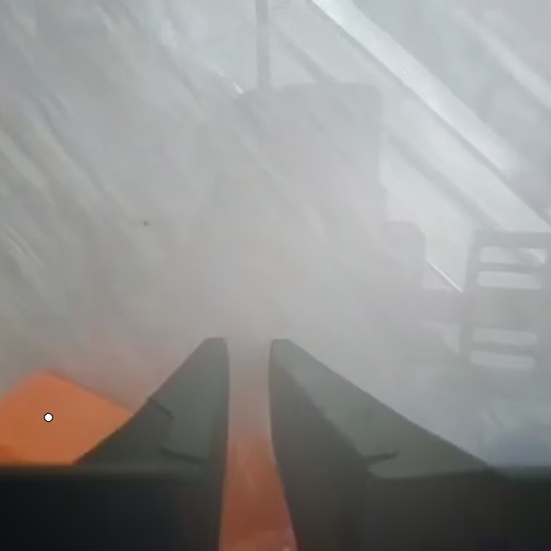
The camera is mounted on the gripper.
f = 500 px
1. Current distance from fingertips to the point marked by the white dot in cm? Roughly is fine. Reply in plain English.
Distance from the fingertips to the point marked by the white dot: 4 centimeters.
